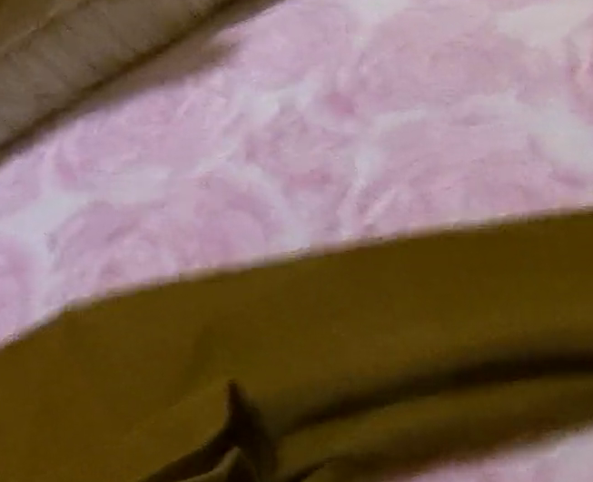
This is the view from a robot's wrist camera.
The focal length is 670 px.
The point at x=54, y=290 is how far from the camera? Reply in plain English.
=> 31.4 cm from the camera.
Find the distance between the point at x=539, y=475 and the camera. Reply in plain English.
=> I'd say 17.9 cm.
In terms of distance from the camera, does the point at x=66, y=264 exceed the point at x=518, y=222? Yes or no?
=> Yes
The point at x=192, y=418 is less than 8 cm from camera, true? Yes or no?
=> No
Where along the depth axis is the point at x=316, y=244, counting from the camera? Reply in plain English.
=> I'd say 27.6 cm.
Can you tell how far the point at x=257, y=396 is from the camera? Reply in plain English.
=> About 20.5 cm from the camera.
